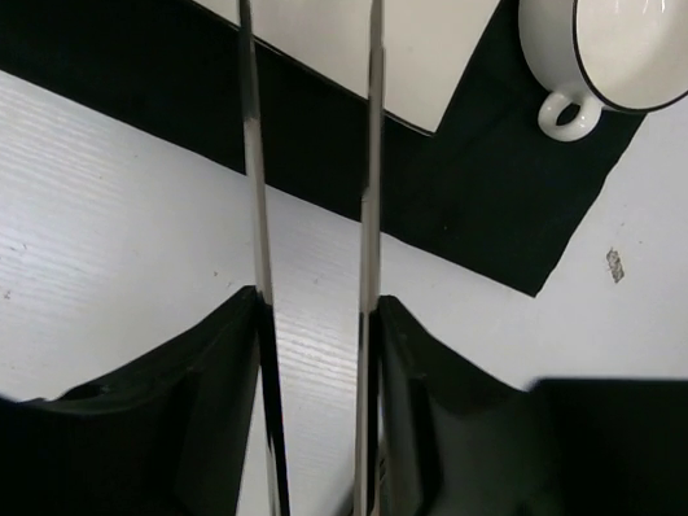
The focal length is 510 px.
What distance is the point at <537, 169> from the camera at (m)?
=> About 0.30 m.
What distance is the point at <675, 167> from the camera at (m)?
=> About 0.35 m.
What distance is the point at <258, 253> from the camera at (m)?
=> About 0.27 m.
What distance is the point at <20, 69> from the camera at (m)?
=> About 0.20 m.
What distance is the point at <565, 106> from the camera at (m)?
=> About 0.27 m.
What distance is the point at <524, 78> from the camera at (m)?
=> About 0.28 m.
